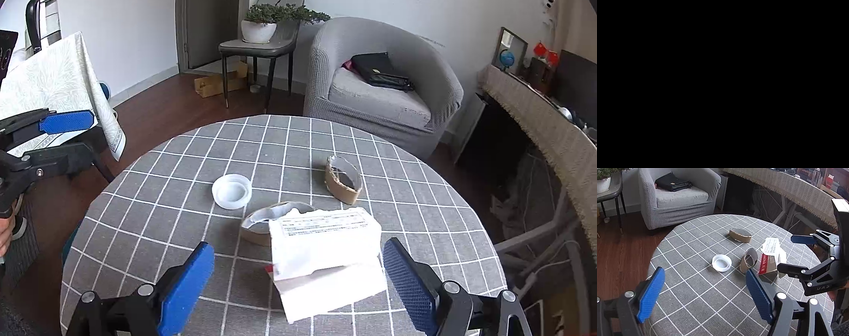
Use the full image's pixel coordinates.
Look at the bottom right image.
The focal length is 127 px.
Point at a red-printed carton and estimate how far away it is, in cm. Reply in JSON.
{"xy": [767, 265], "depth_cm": 24.4}
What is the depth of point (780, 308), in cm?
5.8
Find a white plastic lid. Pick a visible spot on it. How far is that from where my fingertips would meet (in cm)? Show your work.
Where the fingertips would meet: pixel (704, 268), depth ≈ 13.1 cm
White plastic lid: pixel (721, 262), depth ≈ 25.9 cm
Ahead = object depth − fingertip depth = 25.9 − 13.1 = 12.8 cm
Right of the fingertips ≈ 3.6 cm
Down from the fingertips ≈ 2.2 cm
Distance = √(ahead² + right² + down²) = √(12.8² + 3.6² + 2.2²) = 13.5 cm
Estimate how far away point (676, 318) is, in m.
0.158
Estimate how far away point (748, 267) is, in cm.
22.9
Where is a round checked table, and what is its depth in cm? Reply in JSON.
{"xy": [705, 305], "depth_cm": 18.1}
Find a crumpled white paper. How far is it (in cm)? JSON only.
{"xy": [772, 246], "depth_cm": 23.7}
